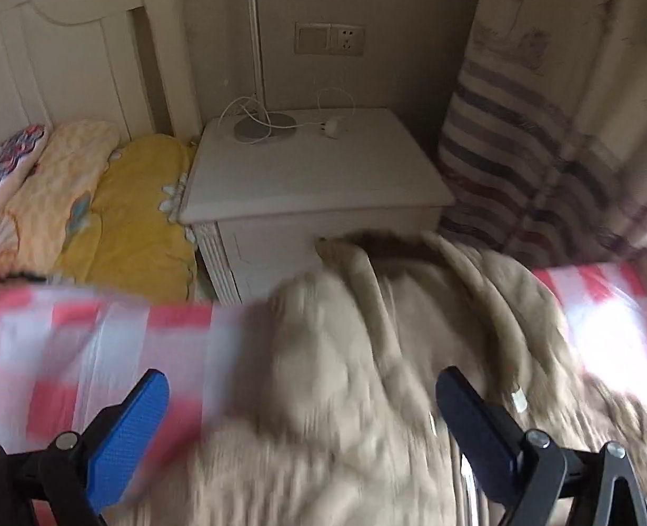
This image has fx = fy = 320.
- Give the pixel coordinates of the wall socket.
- (x=349, y=40)
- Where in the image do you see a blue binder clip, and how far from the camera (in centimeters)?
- Not in frame
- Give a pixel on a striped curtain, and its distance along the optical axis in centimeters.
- (x=515, y=146), 55.1 centimeters
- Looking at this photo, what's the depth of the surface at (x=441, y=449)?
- 15.9 centimeters
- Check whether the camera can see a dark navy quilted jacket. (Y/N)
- N
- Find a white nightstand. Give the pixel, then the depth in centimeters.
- (x=315, y=182), 58.1 centimeters
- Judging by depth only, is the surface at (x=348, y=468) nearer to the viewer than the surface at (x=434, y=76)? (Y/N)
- Y
